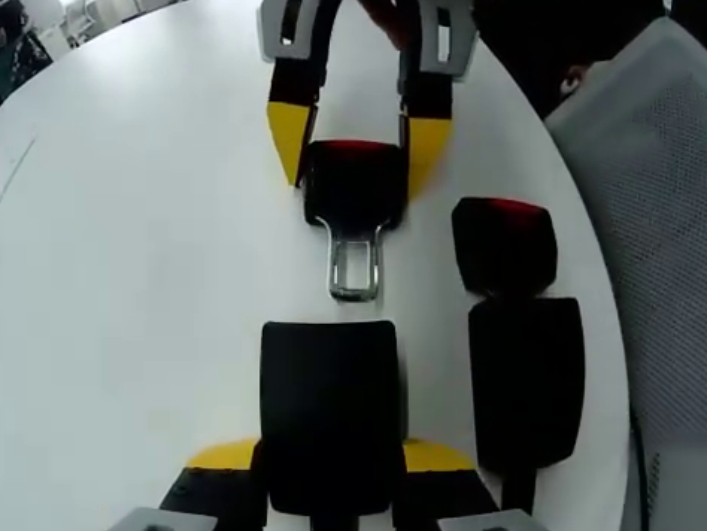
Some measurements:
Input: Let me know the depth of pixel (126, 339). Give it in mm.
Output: Looks like 129 mm.
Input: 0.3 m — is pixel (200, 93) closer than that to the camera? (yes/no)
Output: yes
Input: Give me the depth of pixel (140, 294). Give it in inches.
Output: Pixel (140, 294) sits about 5.5 in away.
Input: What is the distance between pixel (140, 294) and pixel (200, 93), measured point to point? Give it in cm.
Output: 17.9 cm
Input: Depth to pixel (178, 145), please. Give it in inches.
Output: Around 7.3 in.
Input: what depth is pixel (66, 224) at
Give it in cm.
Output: Close to 15.6 cm.
